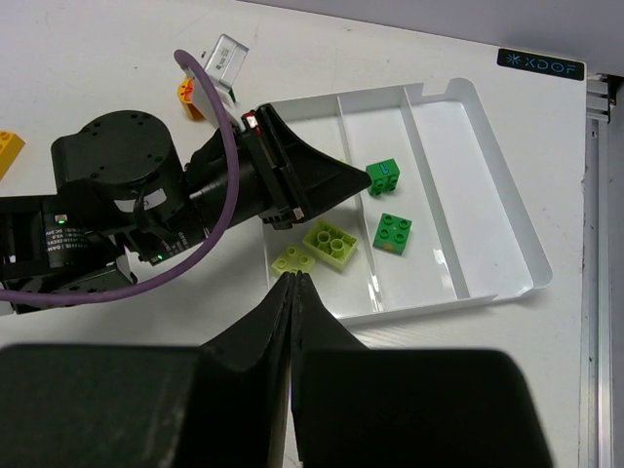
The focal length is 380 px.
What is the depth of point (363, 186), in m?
0.352
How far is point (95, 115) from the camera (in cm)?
49.7
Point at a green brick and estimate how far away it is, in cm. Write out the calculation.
Location: (393, 229)
Edges: (388, 249), (397, 217)
Size in pixels = sqrt((397 - 388)**2 + (249 - 217)**2) = 33 px
True size ~ 3.6 cm
Depth = focal length * true size / size in pixels = 380 * 3.6 / 33 = 41.5 cm
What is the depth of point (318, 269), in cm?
39.5
